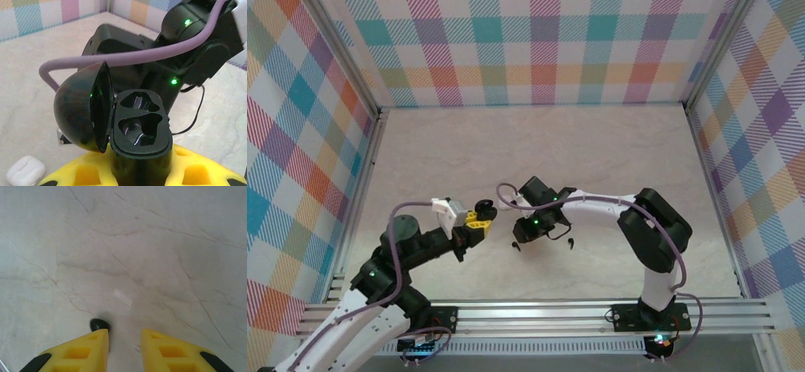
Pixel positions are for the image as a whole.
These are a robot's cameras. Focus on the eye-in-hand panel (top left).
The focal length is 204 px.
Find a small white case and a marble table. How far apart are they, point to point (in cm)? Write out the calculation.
Small white case: at (26, 172), depth ≈ 29.6 cm
Marble table: at (7, 110), depth ≈ 40.4 cm
Offset in the image plane ≈ 12.2 cm
Depth offset = 40.4 - 29.6 = 10.8 cm
Total distance = √(offset in the image plane² + depth offset²) = √(12.2² + 10.8²) = 16.3 cm
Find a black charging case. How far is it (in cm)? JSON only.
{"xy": [141, 136], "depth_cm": 7.3}
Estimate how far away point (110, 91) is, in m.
0.09
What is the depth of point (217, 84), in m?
0.60
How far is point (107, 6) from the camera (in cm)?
95.2
